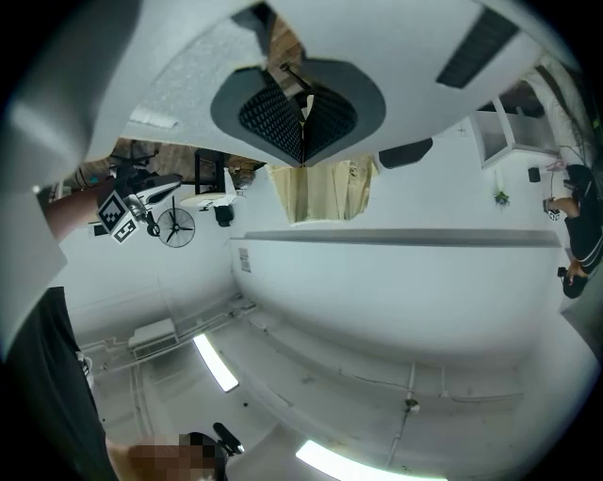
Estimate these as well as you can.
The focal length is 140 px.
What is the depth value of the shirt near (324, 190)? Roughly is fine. The depth is 0.6 m.
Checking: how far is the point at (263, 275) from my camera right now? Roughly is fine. 2.7 m.
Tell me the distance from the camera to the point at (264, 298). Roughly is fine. Maybe 2.9 m.
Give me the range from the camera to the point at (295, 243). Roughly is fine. I'd say 2.1 m.
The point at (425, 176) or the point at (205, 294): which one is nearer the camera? The point at (425, 176) is closer.
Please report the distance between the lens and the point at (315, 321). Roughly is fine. 2.1 m from the camera.
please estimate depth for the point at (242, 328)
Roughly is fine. Its depth is about 2.7 m.
